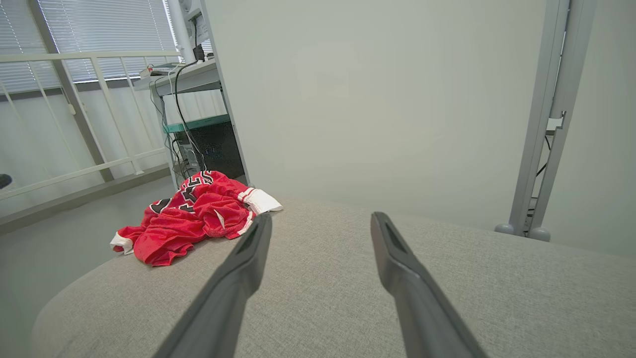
Distance, the spot at pixel (472, 285) to the garment @ (194, 214)?
17.5 in.
If you measured from the camera, how much farther would the garment @ (194, 214) be than the spot at pixel (472, 285)?
7.5 in.
Depth reading at the spot at pixel (277, 147)?
37.9 in.
The spot at pixel (537, 249) or the spot at pixel (311, 225), farther from camera?
The spot at pixel (311, 225).
For the spot at pixel (478, 70) and the spot at pixel (452, 296), which is farther from the camera?
The spot at pixel (478, 70).
